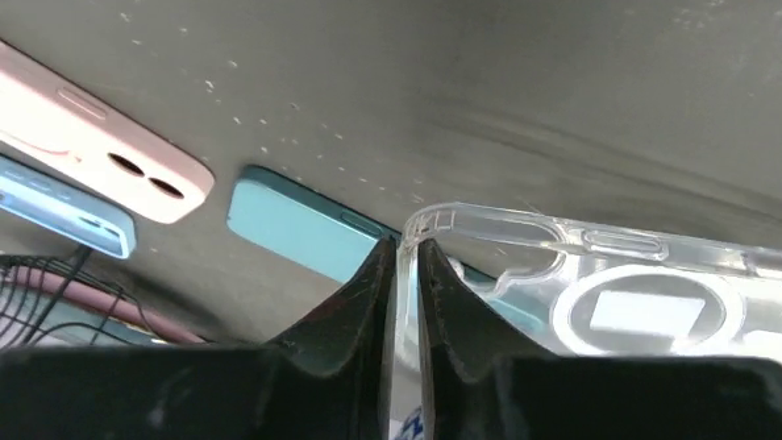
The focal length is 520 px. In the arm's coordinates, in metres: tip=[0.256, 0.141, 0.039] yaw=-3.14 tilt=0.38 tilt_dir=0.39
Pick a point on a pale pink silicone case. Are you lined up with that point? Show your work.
Pale pink silicone case: pixel (54, 121)
Going straight down, the gripper lands at: (438, 174)
Offset right in the picture ~ -0.151 m
Offset up in the picture ~ -0.023 m (measured parallel to the ground, though from here the point appears above the landing spot)
Picture right, in the arm's axes = (cos(yaw), sin(yaw)) = (cos(-3.14), sin(-3.14)) = (-1.000, -0.002)
Picture up, in the arm's axes = (-sin(yaw), cos(yaw)) = (0.002, -1.000)
Move = offset right * picture right + offset up * picture up = -0.151 * (-1.000, -0.002) + (-0.023) * (0.002, -1.000) = (0.151, 0.023) m
New position = tip + move = (0.256, 0.141) + (0.151, 0.023) = (0.407, 0.164) m
Distance to move = sqrt(0.151**2 + 0.023**2) = 0.153 m
Lined up (within 0.02 m)? 0.153 >= 0.02, so no
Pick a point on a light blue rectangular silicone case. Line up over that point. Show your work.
Light blue rectangular silicone case: pixel (33, 196)
Going straight down, the gripper lands at: (438, 174)
Offset right in the picture ~ -0.239 m
Offset up in the picture ~ -0.130 m
Picture right, in the arm's axes = (cos(yaw), sin(yaw)) = (cos(-3.14), sin(-3.14)) = (-1.000, -0.002)
Picture up, in the arm's axes = (-sin(yaw), cos(yaw)) = (0.002, -1.000)
Move = offset right * picture right + offset up * picture up = -0.239 * (-1.000, -0.002) + (-0.130) * (0.002, -1.000) = (0.239, 0.130) m
New position = tip + move = (0.256, 0.141) + (0.239, 0.130) = (0.495, 0.271) m
Distance to move = sqrt(0.239**2 + 0.130**2) = 0.272 m
Lined up to begin with (within 0.02 m)? 0.272 >= 0.02, so no
